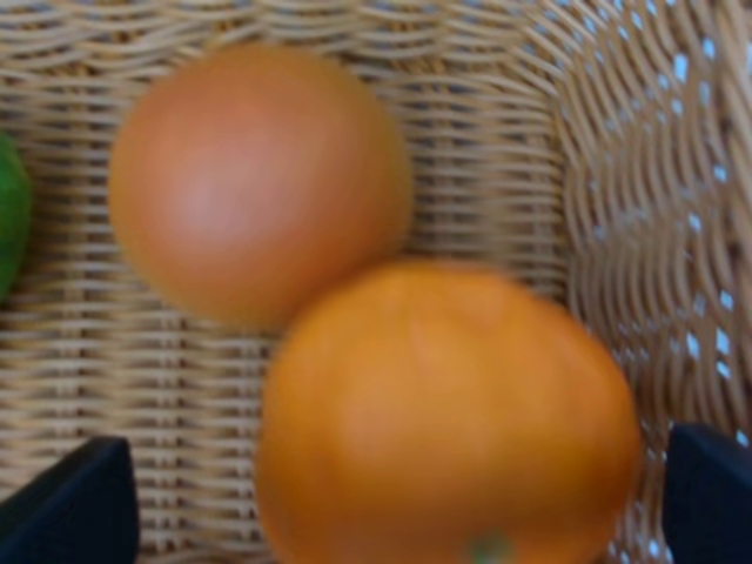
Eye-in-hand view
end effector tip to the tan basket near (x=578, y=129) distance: 0.107 m
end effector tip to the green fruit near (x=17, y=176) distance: 0.119 m
